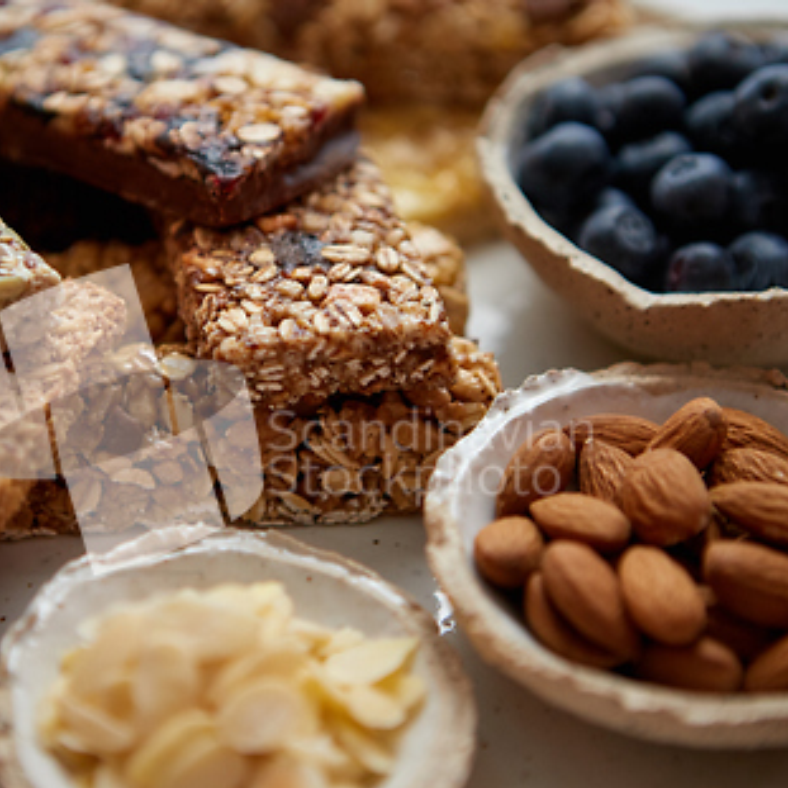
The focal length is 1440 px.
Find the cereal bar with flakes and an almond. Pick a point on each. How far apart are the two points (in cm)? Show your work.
Cereal bar with flakes: at (330, 452), depth: about 25.2 cm
Almond: at (766, 586), depth: about 20.9 cm
Difference in the image plane: about 6.4 cm
Depth difference = 25.2 - 20.9 = 4.3 cm
Straight-line distance = sqrt(difference in the image plane^2 + depth difference^2) = sqrt(6.4^2 + 4.3^2) = 7.7 cm
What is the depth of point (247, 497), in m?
0.256
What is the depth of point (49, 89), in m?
0.269
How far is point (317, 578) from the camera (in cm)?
22.8
